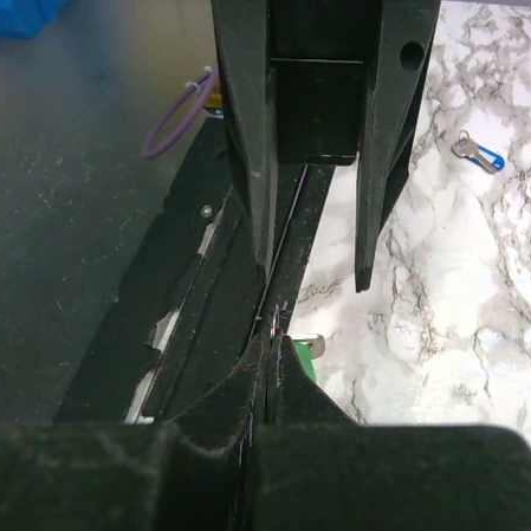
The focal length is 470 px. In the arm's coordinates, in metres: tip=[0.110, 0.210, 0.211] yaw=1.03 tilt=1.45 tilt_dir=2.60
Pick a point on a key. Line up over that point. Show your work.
Key: at (464, 148)
Spot straight below the gripper: (294, 475)
Error right in the picture ≈ 0.180 m
Error up in the picture ≈ 0.311 m
Picture right, in the arm's axes = (cos(yaw), sin(yaw)) = (cos(1.03), sin(1.03)) = (0.515, 0.857)
Picture up, in the arm's axes = (-sin(yaw), cos(yaw)) = (-0.857, 0.515)
Move = error right × picture right + error up × picture up = 0.180 × (0.515, 0.857) + 0.311 × (-0.857, 0.515) = (-0.174, 0.314) m
New position = tip + move = (0.110, 0.210) + (-0.174, 0.314) = (-0.064, 0.524) m
Distance to move = √((-0.174)² + 0.314²) = 0.359 m
Lined up before the move (within 0.02 m)? 0.359 ≥ 0.02, so no
